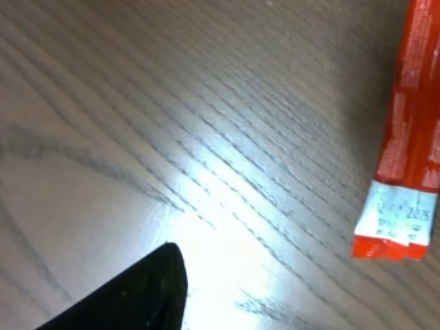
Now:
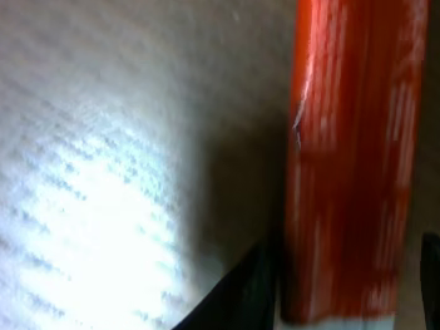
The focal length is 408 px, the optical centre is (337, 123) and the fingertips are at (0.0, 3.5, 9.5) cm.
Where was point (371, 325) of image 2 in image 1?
[423, 195]
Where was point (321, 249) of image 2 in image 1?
[403, 141]
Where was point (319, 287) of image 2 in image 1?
[398, 163]
